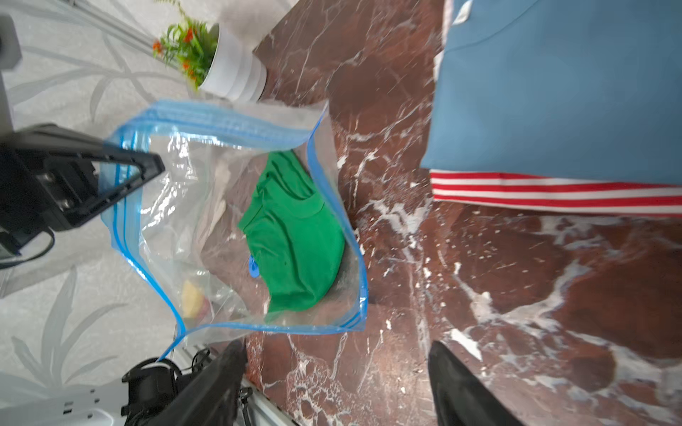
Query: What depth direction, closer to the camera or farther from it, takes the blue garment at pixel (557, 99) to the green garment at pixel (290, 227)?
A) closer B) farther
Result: B) farther
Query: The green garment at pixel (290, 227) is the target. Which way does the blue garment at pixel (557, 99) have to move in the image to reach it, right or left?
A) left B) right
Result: A) left
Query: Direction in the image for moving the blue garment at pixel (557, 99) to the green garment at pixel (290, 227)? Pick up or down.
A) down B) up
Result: A) down
